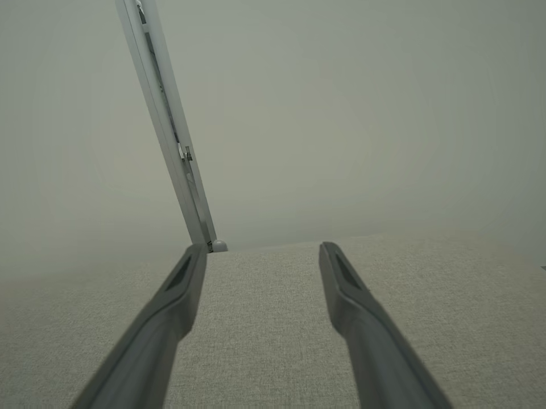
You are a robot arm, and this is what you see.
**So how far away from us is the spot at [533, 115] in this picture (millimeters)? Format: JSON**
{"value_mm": 602}

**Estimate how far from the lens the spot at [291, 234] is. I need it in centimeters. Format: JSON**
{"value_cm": 74.7}

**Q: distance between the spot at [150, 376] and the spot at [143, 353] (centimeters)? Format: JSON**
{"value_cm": 0.5}

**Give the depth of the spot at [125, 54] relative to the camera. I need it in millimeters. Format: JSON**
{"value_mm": 583}

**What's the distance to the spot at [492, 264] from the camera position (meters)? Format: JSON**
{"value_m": 0.348}

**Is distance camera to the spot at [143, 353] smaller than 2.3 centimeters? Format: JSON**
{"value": false}

